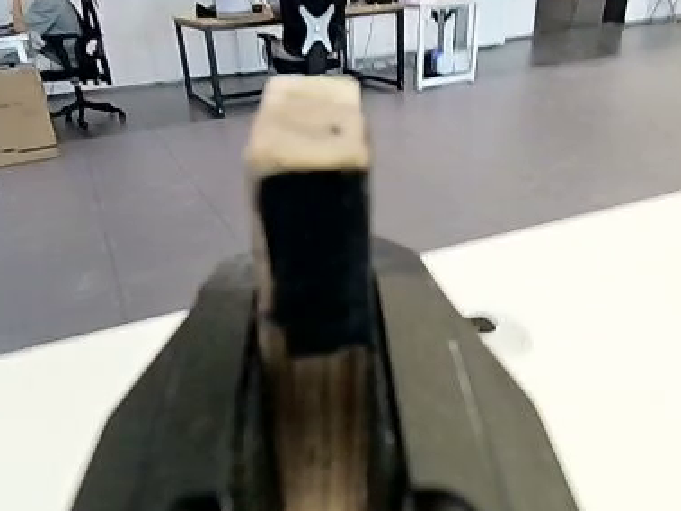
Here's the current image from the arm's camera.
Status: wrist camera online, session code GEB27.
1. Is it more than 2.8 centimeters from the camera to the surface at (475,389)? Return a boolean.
true
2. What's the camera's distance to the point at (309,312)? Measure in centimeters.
6.6 centimeters
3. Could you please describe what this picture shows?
A dark gripper holds a wooden piece with a black band above a white surface, with desks and office chairs on a grey floor in the background.
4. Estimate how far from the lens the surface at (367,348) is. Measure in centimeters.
6.8 centimeters
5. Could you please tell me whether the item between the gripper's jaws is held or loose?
Held in the gripper
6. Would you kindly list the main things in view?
Gripper, wooden piece, white tabletop, desks, office chairs, cardboard box, seated person
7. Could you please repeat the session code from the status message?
The session code is GEB27.
